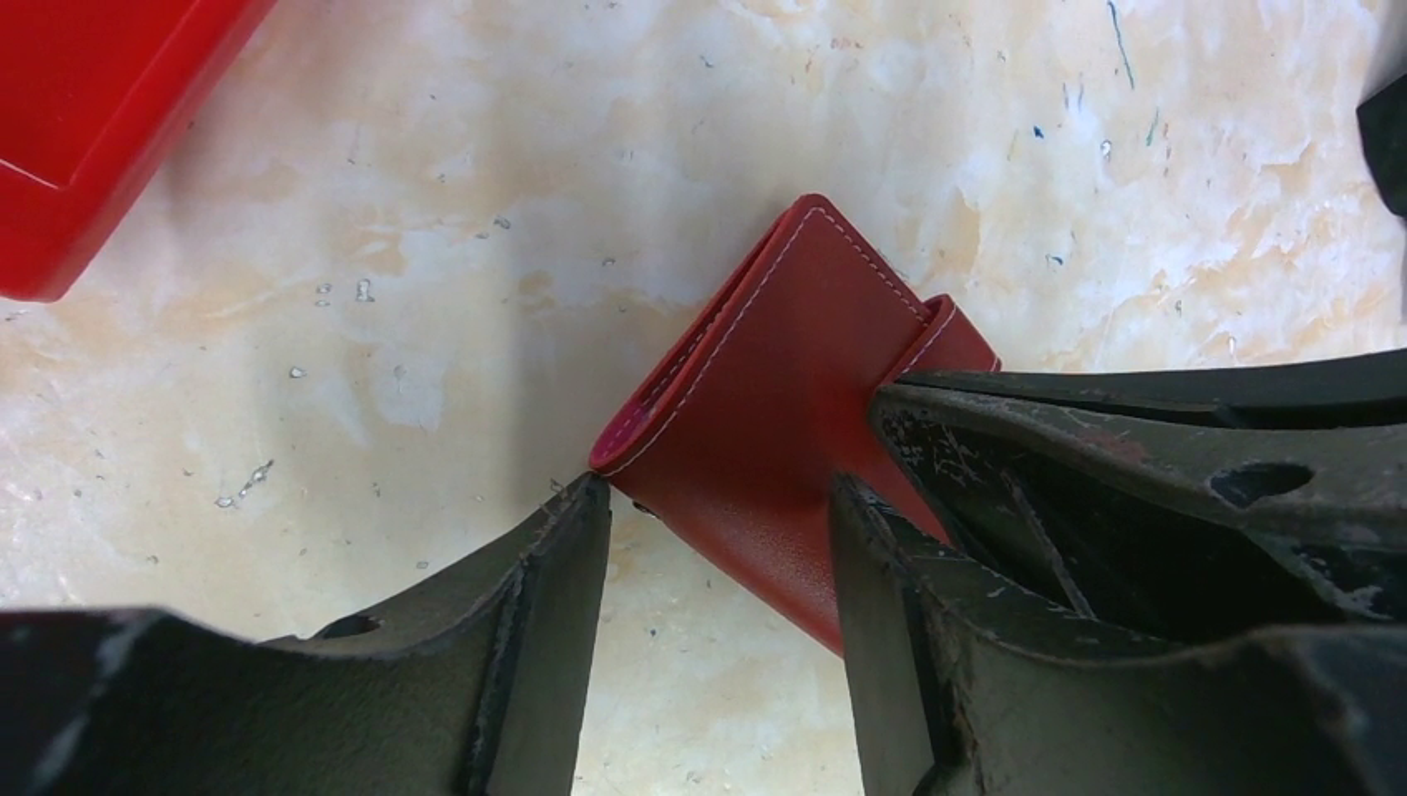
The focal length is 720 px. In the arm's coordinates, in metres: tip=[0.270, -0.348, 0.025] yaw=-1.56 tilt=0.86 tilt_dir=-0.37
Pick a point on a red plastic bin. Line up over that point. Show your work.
Red plastic bin: at (115, 65)
Where the gripper would land: (715, 491)
Gap right in the image ≈ -0.090 m
Gap up in the image ≈ 0.065 m
Image right, in the arm's axes = (cos(yaw), sin(yaw)) = (cos(-1.56), sin(-1.56)) = (0.011, -1.000)
Image up, in the arm's axes = (-sin(yaw), cos(yaw)) = (1.000, 0.011)
Move = gap right × image right + gap up × image up = -0.090 × (0.011, -1.000) + 0.065 × (1.000, 0.011) = (0.064, 0.091) m
Goal = tip + move = (0.270, -0.348) + (0.064, 0.091) = (0.334, -0.257) m
Distance to move = √(0.064² + 0.091²) = 0.111 m
Lined up already (within 0.02 m)? 0.111 ≥ 0.02, so no
